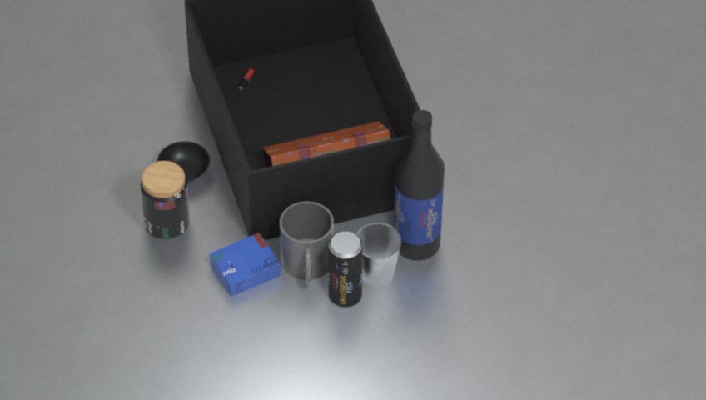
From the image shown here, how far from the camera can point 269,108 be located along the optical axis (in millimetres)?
3840

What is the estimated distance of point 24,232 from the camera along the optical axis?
3667 mm

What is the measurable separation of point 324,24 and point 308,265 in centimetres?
55.2

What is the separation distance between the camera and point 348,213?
367.2 cm

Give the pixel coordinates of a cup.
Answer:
(379, 252)

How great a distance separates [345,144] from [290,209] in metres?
0.162

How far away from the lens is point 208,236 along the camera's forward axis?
144.22 inches

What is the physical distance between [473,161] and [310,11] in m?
0.390

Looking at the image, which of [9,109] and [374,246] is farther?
[9,109]

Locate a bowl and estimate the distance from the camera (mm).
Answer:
[187, 158], 3764 mm

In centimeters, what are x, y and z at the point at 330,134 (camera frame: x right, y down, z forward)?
(-3.6, -10.7, 371.7)

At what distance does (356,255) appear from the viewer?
3.475 meters

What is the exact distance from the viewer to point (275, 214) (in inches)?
142.43

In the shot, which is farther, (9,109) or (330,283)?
(9,109)

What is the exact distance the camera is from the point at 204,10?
3.792m

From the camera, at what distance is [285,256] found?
11.762ft

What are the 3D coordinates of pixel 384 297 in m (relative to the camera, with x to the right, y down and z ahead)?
(0.049, 0.155, 3.584)

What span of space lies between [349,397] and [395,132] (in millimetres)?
541
